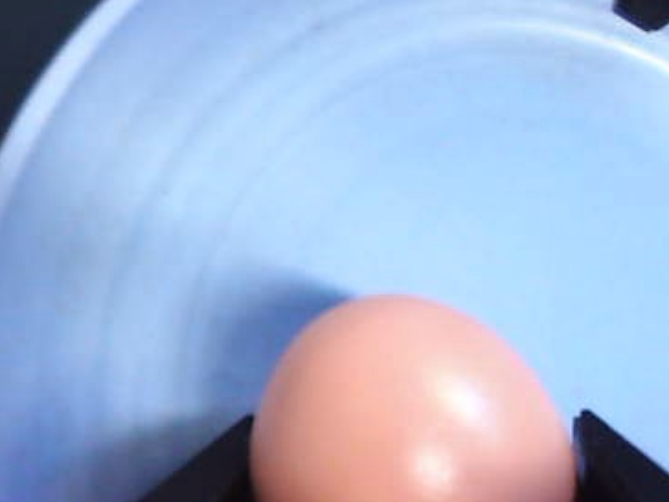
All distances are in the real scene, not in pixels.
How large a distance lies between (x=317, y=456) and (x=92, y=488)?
0.04 m

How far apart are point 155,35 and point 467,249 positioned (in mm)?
66

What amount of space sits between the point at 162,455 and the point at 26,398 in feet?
0.07

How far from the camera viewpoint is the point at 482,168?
0.530ft

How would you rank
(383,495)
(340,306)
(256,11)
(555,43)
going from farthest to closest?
1. (555,43)
2. (256,11)
3. (340,306)
4. (383,495)

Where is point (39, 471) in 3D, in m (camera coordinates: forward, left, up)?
(0.119, 0.039, -0.030)

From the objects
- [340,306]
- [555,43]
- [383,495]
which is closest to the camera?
[383,495]

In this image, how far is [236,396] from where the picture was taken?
141mm

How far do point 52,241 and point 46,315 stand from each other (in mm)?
11

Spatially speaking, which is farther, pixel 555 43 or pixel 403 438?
pixel 555 43

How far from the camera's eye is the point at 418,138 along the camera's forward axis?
0.524 ft

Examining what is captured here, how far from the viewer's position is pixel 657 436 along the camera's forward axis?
0.15 meters

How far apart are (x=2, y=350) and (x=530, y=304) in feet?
0.29

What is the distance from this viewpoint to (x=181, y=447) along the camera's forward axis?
0.14m

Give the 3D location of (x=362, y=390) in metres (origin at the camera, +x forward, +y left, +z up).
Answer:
(0.105, -0.004, -0.017)

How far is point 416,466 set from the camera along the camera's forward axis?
100 mm

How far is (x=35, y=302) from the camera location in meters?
0.12

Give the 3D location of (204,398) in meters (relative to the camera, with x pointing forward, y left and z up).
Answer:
(0.139, 0.021, -0.024)

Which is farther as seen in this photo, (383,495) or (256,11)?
(256,11)

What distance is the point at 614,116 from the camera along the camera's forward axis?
0.17 meters

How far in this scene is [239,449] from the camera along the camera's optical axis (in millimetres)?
116

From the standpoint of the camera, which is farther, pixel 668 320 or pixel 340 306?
pixel 668 320

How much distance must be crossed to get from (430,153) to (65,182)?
67 millimetres
